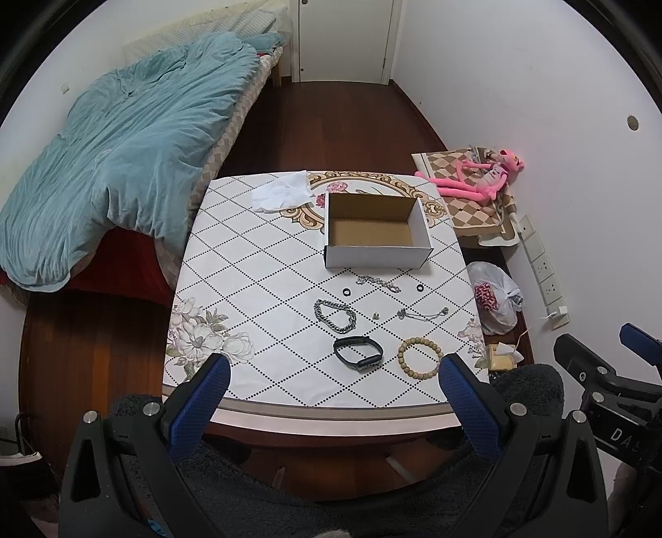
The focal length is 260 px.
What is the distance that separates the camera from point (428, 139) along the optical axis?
144.5 cm

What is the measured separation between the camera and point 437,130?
4.356 ft

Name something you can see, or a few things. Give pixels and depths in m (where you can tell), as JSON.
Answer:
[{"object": "wooden bead bracelet", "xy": [419, 356]}, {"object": "open white cardboard box", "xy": [377, 248], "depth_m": 0.393}, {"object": "pink plush toy", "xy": [492, 177], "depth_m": 0.792}, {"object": "silver chain bracelet", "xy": [335, 317]}, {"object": "wall power strip", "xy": [542, 269], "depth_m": 0.689}, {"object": "thin chain", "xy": [422, 315]}]

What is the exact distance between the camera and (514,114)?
0.66m

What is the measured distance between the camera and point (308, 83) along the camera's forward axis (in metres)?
1.82

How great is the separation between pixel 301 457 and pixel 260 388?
486mm

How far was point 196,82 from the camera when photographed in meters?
0.61

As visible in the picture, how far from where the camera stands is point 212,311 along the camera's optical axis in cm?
39.9

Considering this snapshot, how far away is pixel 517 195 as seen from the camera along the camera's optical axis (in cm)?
77.8

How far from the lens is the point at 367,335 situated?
39.7 cm

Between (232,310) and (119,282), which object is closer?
(232,310)

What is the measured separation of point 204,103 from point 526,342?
139.8cm

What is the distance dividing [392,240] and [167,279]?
0.53 meters

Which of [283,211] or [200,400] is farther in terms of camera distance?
[283,211]

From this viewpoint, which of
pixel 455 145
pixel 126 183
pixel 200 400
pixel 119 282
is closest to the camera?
pixel 200 400

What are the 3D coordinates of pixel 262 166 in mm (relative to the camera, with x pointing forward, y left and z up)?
(1208, 369, 604)

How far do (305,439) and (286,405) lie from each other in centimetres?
6.0

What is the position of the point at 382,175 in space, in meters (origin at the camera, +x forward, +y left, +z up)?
(0.568, -0.118, 0.255)
